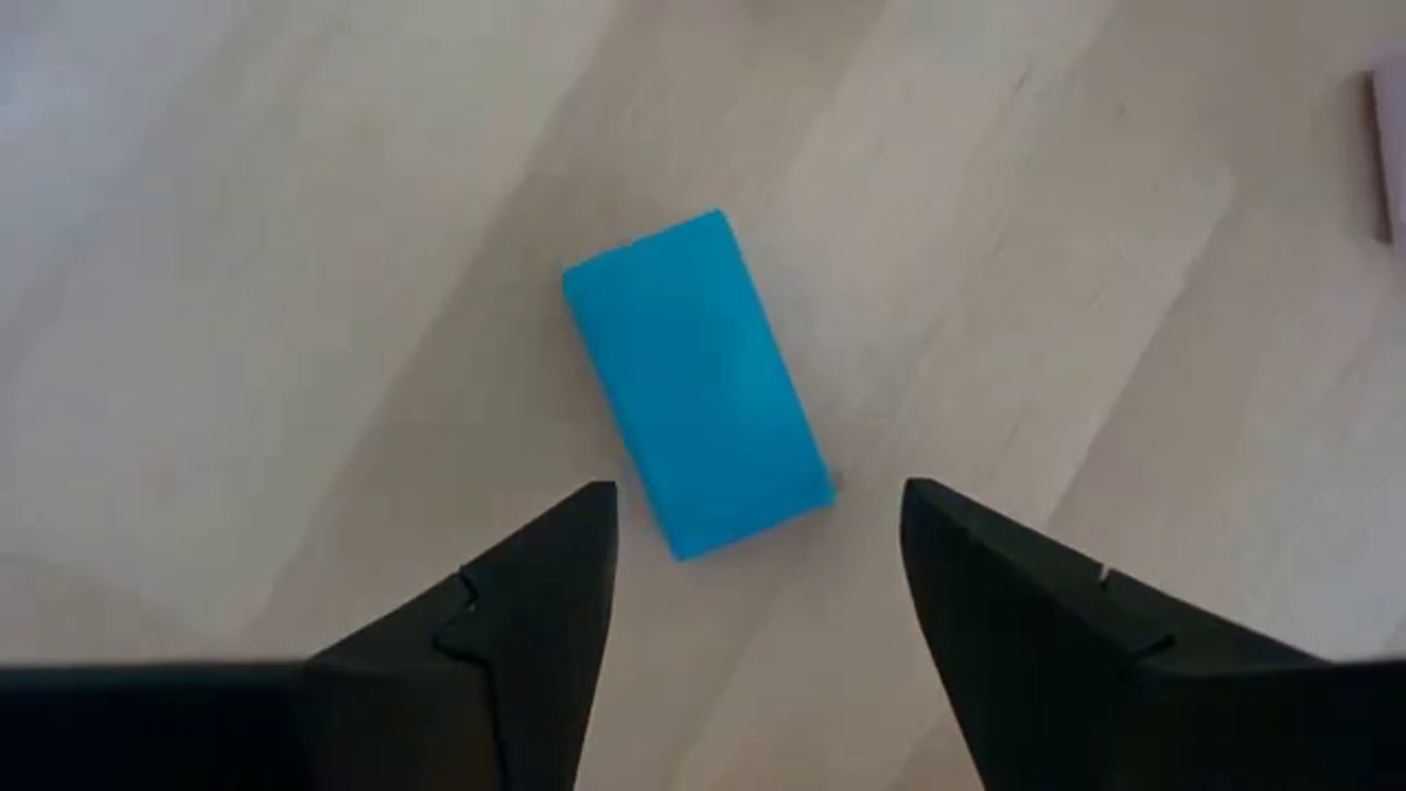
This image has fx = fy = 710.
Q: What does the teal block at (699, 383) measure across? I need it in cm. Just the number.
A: 3.5
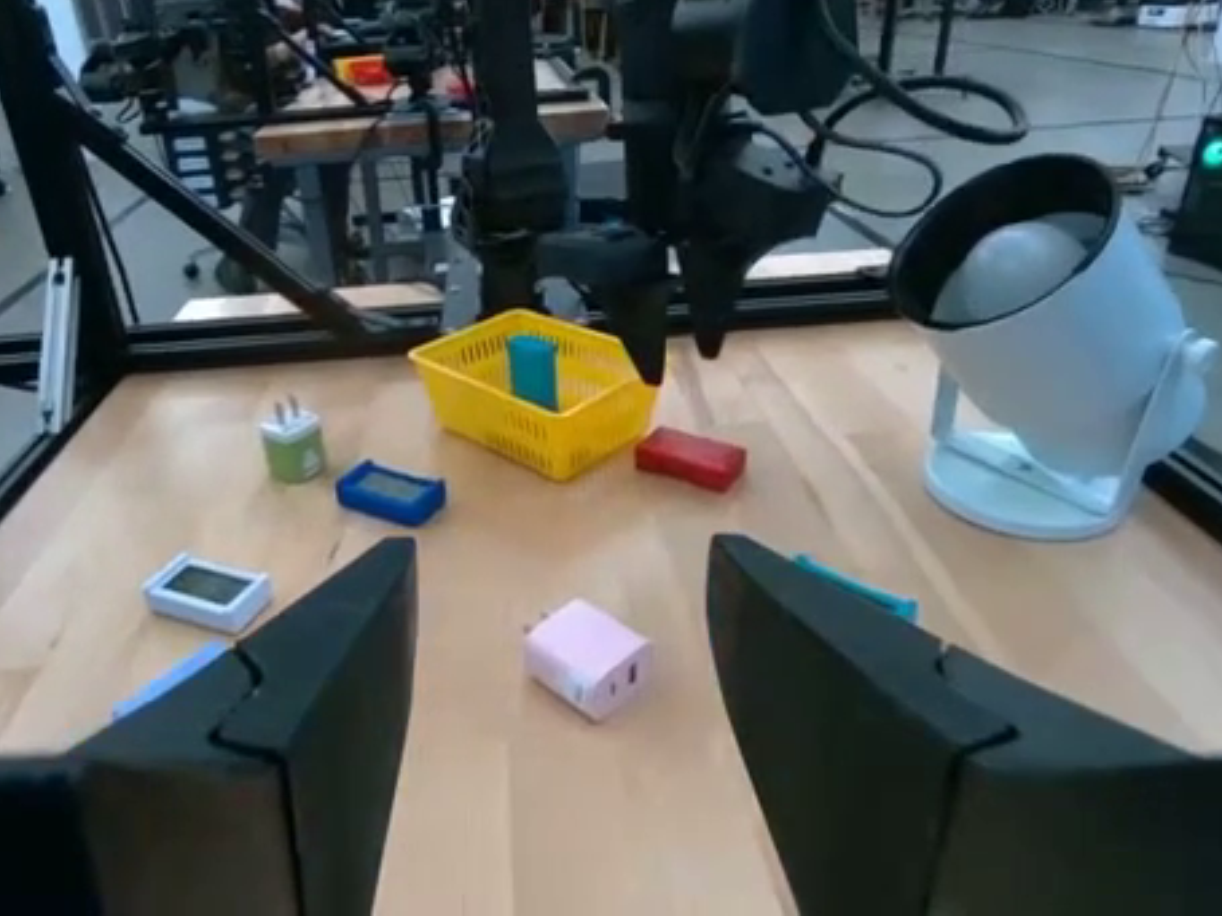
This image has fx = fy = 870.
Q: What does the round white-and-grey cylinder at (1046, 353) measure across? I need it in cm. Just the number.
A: 15.6
